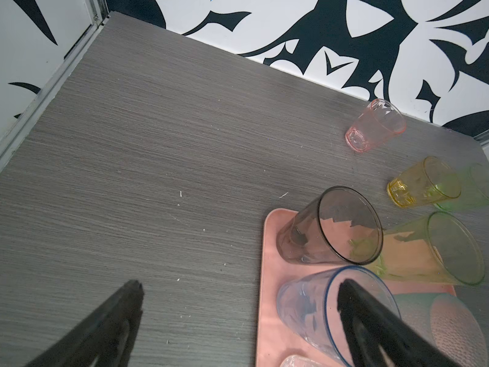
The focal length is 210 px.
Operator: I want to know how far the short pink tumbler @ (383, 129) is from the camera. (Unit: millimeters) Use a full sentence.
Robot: The short pink tumbler @ (383, 129) sits 412mm from the camera.
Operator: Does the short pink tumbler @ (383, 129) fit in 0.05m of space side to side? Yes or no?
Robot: no
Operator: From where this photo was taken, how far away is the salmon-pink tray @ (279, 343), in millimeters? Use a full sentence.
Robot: The distance from the camera to the salmon-pink tray @ (279, 343) is 285mm.
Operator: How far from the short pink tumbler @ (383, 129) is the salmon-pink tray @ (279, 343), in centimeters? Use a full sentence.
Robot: The actual distance between the salmon-pink tray @ (279, 343) and the short pink tumbler @ (383, 129) is close to 40.5cm.
